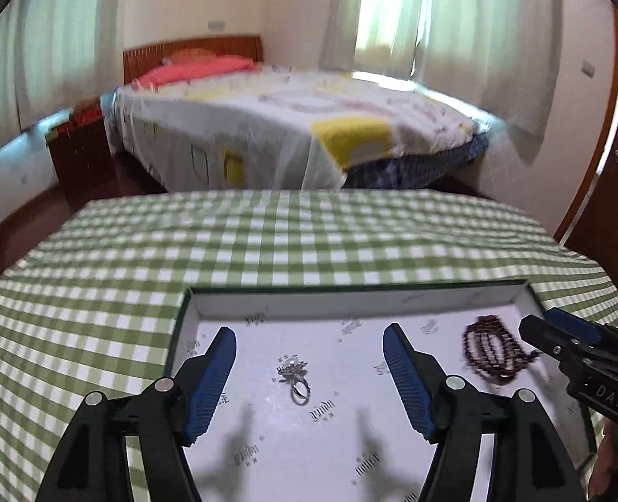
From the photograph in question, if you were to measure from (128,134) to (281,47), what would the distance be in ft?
5.368

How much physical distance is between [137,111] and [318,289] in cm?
139.2

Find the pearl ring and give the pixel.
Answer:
[296, 381]

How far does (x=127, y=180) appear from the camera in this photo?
4.742 feet

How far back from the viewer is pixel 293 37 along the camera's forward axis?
1.818 meters

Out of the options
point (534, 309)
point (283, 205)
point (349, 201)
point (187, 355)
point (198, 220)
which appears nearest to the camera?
point (187, 355)

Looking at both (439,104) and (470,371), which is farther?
(439,104)

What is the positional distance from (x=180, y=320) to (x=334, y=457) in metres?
0.139

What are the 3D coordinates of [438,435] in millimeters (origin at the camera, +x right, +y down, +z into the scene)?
(35, 49, 52)

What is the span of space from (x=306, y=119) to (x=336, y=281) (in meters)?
0.329

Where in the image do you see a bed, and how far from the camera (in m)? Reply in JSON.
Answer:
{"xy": [289, 121], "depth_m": 0.425}

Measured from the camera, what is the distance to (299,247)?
28.2 cm

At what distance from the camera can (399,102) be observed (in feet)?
2.857

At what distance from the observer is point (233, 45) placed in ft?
6.165

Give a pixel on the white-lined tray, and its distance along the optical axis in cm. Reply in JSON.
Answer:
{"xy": [393, 296], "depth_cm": 20.8}

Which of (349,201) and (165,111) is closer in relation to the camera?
(349,201)

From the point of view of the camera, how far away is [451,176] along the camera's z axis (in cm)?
154.7

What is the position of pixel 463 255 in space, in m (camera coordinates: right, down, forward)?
(0.183, 0.003, 0.278)

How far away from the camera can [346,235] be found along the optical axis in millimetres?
297

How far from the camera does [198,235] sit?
282 mm
